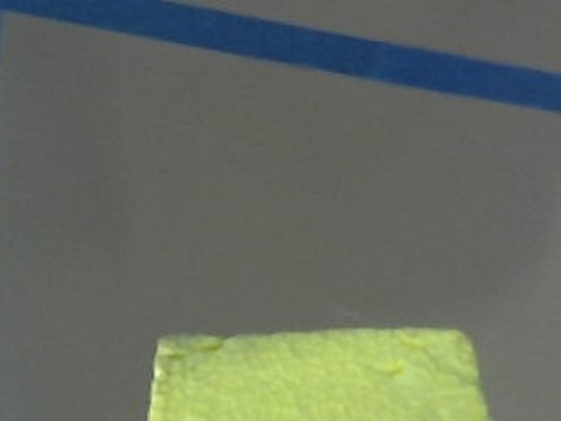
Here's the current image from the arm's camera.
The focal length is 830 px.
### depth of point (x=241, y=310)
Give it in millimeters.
~236 mm

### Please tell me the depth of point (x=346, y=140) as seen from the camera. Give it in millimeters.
~218 mm

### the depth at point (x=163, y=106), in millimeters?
~209 mm

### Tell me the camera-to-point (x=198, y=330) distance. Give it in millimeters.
~237 mm

